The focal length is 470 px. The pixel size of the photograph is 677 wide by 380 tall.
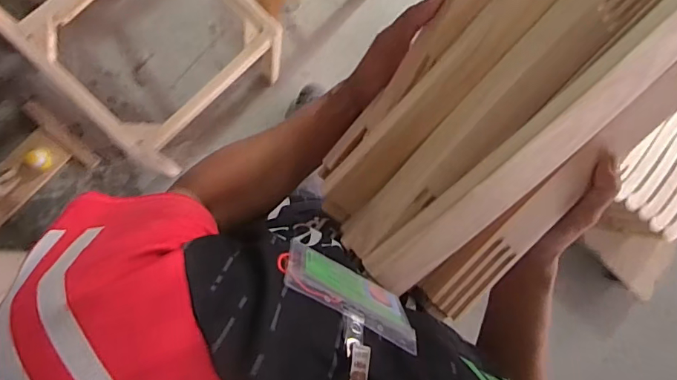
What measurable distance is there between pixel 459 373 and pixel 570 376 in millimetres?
1886

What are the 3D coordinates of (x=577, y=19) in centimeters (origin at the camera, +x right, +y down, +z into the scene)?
(20.9, -14.9, 40.8)

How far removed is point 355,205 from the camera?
461 mm

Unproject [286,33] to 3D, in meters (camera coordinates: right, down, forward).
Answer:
(-0.166, -0.504, 1.502)

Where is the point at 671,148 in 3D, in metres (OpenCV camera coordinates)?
(1.025, -0.129, 1.435)

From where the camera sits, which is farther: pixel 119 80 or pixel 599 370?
pixel 599 370

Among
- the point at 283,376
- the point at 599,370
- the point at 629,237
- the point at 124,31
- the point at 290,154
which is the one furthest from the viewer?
the point at 599,370

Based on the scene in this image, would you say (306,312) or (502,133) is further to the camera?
(502,133)

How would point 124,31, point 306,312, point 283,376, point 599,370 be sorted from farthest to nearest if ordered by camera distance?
point 599,370 > point 124,31 > point 306,312 > point 283,376

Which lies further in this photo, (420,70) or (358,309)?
(420,70)

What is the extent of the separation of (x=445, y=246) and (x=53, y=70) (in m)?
0.983

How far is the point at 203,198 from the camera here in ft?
1.444

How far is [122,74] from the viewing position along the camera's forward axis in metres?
1.402

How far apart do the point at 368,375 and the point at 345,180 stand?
8.58 inches

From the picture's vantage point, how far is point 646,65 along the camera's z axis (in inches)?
15.66

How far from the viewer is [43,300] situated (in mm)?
218

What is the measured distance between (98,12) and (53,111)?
1.061 feet

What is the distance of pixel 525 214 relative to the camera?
0.435 meters

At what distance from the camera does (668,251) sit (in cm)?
169.9

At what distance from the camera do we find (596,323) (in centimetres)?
177.5

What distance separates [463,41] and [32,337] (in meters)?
0.392

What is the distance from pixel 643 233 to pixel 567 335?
0.569 metres

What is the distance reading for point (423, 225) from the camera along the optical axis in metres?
0.405
